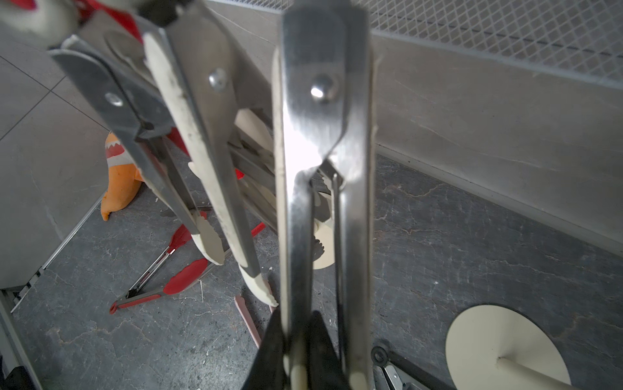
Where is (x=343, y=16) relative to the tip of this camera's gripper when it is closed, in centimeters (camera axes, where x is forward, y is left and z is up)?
(-4.7, -0.9, 8.8)

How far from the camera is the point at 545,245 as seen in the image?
1.111ft

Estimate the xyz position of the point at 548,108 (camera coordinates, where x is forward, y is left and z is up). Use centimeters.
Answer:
(23.9, -27.3, 8.9)

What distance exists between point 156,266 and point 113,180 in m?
0.213

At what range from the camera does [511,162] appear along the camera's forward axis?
1.052 feet

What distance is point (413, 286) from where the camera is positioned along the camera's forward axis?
1.159 ft

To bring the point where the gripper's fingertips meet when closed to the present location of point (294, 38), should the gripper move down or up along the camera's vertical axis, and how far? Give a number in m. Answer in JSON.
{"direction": "up", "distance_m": 0.084}

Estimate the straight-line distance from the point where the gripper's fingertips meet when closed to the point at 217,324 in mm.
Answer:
373

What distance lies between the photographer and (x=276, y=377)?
0.201ft

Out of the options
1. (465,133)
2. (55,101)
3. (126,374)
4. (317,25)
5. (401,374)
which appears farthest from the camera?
(55,101)

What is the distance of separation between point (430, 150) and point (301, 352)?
1.373ft

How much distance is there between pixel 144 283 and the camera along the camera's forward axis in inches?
17.63

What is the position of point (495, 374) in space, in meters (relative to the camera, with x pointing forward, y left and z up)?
(0.295, -0.265, -0.226)

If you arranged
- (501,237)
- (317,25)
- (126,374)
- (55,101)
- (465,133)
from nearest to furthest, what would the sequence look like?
(317,25) → (465,133) → (501,237) → (126,374) → (55,101)

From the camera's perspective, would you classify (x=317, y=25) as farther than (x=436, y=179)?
No

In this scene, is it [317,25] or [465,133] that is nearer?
[317,25]

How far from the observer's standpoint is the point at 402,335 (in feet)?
1.095

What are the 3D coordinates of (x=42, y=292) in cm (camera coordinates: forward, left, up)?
(49.5, 58.7, -20.5)

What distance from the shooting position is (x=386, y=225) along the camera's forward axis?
0.393 metres

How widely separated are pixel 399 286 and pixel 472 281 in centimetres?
10.9

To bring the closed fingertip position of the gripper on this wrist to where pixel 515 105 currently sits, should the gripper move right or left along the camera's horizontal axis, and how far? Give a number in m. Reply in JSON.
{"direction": "right", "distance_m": 0.252}

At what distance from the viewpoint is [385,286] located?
36.1cm

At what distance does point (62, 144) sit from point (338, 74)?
74.2cm

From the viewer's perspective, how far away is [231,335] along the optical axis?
382mm

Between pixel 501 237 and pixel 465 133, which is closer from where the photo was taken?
pixel 465 133

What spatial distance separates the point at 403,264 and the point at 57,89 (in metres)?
0.778

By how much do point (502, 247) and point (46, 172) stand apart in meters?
0.947
